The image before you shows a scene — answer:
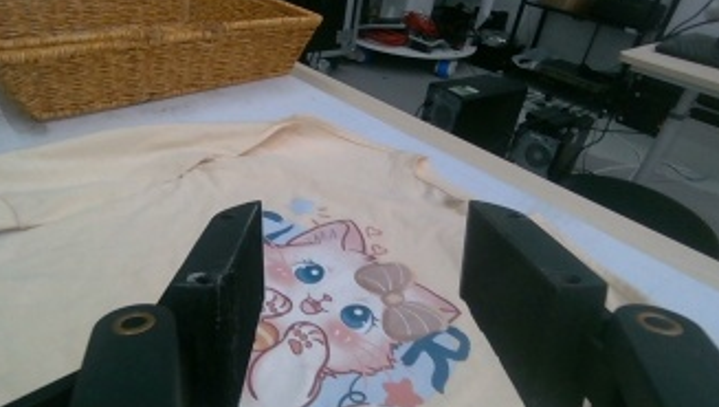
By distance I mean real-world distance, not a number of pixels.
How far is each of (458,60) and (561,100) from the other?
25.65 inches

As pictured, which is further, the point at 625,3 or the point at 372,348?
the point at 625,3

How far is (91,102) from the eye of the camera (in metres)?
0.480

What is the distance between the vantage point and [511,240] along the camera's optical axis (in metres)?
0.089

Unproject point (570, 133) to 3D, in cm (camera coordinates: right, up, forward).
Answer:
(66.4, 22.2, 157.3)

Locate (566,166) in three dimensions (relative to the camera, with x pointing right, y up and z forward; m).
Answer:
(0.679, 0.123, 1.640)

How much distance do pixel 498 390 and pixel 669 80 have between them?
1.212 metres

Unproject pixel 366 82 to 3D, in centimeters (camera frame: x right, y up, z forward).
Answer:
(3.1, 65.8, 263.1)

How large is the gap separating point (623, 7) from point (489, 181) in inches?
104.86

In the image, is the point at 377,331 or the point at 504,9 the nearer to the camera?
the point at 377,331

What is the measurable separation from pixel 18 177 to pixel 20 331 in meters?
0.181

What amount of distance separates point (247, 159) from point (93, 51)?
17.9cm

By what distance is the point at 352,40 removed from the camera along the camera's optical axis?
2.727 metres

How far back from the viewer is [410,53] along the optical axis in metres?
2.780

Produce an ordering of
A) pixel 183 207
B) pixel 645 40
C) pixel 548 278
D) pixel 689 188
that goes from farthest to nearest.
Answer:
pixel 645 40, pixel 689 188, pixel 183 207, pixel 548 278

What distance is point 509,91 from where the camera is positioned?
5.886 feet

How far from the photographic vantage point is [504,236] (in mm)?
91

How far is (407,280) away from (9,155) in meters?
0.360

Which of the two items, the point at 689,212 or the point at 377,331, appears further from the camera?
the point at 689,212

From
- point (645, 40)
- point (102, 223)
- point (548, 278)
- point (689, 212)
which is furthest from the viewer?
point (645, 40)

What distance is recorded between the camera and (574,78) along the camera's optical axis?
2848mm

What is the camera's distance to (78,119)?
47.5 centimetres

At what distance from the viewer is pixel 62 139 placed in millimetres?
438
